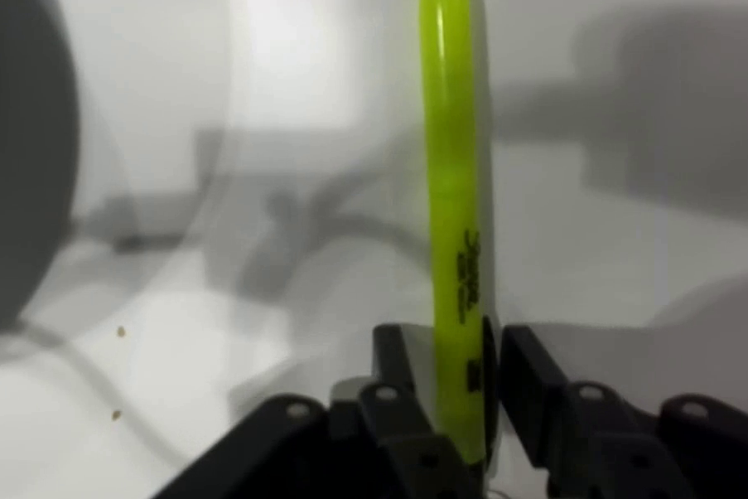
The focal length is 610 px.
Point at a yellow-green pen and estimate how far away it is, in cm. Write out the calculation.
Position in the image: (463, 375)
Opposite edges: (430, 233), (478, 231)
Apparent size = sqrt((478 - 430)^2 + (233 - 231)^2) = 48 px
Physical size ≈ 1.2 cm
Depth = focal length * physical size / apparent size = 610 * 1.2 / 48 = 15.2 cm
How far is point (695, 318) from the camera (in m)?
0.175
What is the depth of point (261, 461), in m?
0.104
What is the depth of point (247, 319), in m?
0.170
